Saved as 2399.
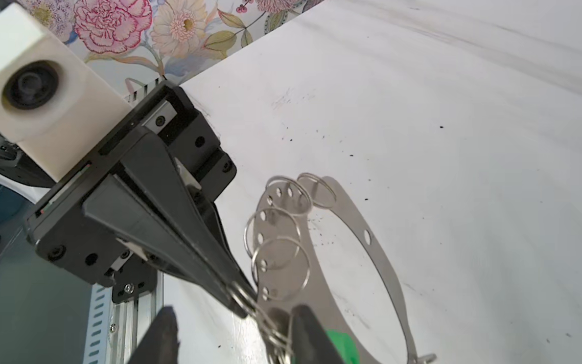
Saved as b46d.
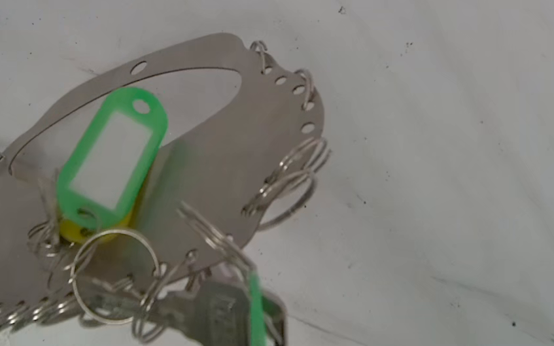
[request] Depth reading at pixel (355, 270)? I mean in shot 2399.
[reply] 38.1 cm
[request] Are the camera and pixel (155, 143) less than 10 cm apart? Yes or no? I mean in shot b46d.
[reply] no
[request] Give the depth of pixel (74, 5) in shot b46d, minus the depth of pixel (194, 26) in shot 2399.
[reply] -40.1 cm
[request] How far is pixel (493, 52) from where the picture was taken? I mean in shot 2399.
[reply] 43.0 cm
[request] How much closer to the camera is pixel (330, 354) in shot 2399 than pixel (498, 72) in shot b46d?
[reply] 22.0 cm
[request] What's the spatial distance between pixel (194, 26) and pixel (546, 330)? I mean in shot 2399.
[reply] 61.2 cm
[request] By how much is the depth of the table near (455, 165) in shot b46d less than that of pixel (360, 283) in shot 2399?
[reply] 8.1 cm
